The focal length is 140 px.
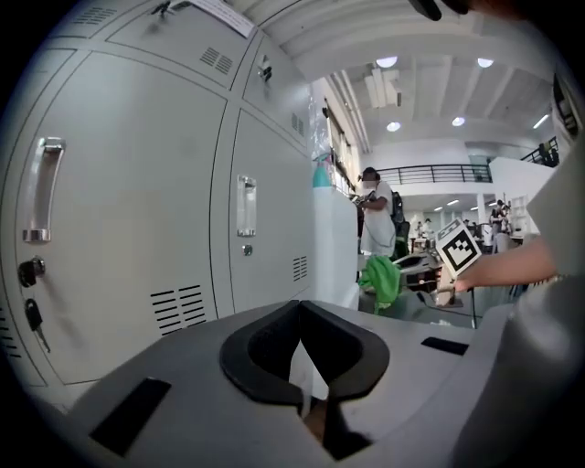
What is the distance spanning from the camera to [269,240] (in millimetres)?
284

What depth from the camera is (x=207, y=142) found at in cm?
16.8

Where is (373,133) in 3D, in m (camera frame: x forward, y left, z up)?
(4.668, -3.311, 4.277)

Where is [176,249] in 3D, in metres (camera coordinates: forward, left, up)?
(0.142, 0.149, -0.019)

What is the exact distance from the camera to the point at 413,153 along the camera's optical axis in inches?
166.02

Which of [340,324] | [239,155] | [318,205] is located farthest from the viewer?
[318,205]

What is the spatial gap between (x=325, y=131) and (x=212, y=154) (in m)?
0.937

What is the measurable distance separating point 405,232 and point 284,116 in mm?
1768

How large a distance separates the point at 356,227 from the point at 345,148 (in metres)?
4.810

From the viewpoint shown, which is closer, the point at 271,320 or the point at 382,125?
the point at 271,320

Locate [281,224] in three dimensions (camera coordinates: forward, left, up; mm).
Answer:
(317, 33, 23)

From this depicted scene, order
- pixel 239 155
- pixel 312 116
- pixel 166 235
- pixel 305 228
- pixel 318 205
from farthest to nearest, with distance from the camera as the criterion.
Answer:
1. pixel 312 116
2. pixel 318 205
3. pixel 305 228
4. pixel 239 155
5. pixel 166 235

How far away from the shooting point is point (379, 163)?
201.96 inches

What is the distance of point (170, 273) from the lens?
5.24 inches

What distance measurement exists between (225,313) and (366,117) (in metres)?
6.396

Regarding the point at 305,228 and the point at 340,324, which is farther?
the point at 305,228

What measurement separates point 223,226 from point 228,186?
6.7cm

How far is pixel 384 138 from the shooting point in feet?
15.418

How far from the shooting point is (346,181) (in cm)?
395.8

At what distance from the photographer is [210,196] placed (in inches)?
7.14

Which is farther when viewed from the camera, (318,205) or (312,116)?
(312,116)

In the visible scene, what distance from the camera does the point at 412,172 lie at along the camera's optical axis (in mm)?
4399

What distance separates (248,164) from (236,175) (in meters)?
0.038
